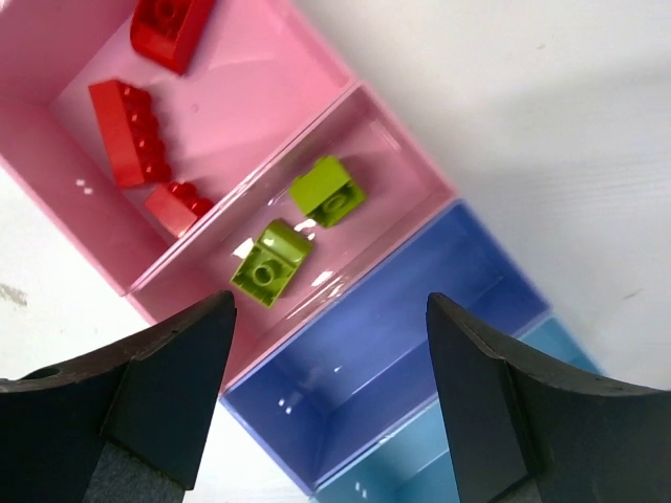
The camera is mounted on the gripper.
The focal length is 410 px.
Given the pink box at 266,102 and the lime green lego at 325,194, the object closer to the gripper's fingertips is the lime green lego.
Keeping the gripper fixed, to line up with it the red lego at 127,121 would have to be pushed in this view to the right.
